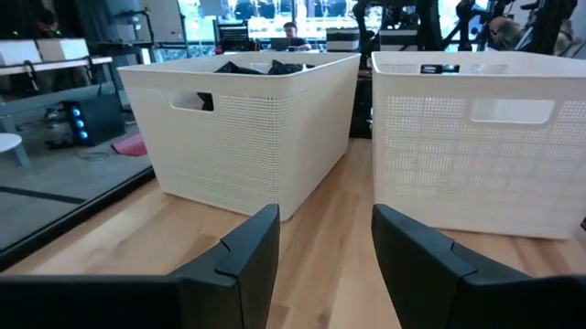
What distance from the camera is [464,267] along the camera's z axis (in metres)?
0.062

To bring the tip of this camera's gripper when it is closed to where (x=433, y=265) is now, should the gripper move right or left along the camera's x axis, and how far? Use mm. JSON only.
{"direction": "right", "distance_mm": 21}

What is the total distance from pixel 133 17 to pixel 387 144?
4232 millimetres

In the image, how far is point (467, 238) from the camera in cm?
39.9

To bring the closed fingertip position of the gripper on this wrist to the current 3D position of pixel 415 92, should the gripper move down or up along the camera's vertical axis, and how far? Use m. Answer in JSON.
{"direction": "up", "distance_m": 0.105}

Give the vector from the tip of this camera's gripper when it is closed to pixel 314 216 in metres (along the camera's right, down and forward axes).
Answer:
(0.019, 0.057, 0.355)

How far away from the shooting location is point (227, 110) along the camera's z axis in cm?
38.4

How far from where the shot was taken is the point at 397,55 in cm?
63.8

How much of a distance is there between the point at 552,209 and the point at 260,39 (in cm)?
436.0

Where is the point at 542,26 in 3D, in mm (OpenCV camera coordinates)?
(494, -284, 588)

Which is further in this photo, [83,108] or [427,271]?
[83,108]

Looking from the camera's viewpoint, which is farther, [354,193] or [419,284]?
[354,193]

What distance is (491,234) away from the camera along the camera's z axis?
1.334ft

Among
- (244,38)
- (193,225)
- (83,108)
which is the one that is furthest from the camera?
(244,38)

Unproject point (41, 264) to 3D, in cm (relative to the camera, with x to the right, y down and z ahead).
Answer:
(-32.3, 12.4, 37.3)

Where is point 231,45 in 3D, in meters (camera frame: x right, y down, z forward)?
(-0.921, -1.742, 4.207)

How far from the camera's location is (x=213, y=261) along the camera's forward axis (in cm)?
6.5

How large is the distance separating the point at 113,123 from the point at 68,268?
11.249ft

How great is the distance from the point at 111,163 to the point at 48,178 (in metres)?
0.461

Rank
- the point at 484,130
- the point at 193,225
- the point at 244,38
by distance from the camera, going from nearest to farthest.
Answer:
1. the point at 484,130
2. the point at 193,225
3. the point at 244,38

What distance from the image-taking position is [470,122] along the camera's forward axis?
0.341m

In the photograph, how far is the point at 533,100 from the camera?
1.092 ft

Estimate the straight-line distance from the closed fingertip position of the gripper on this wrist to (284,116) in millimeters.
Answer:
267

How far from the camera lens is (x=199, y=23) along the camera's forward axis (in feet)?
14.222

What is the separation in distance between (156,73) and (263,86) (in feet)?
0.554

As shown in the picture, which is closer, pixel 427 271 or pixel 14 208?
pixel 427 271

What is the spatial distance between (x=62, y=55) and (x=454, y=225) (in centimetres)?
369.4
